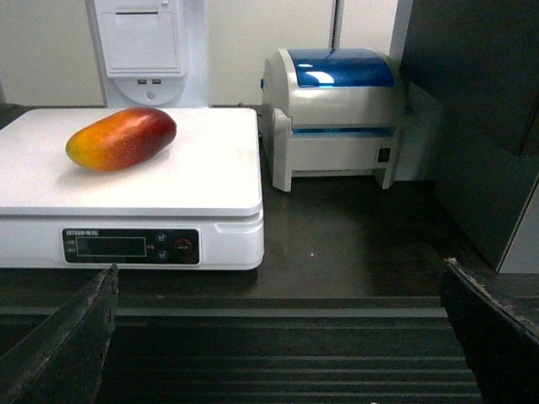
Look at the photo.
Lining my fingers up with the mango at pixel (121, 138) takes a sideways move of 13.3 cm left.
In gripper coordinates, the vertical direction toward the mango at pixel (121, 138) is down.
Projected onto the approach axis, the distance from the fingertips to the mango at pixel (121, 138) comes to 29.7 cm.
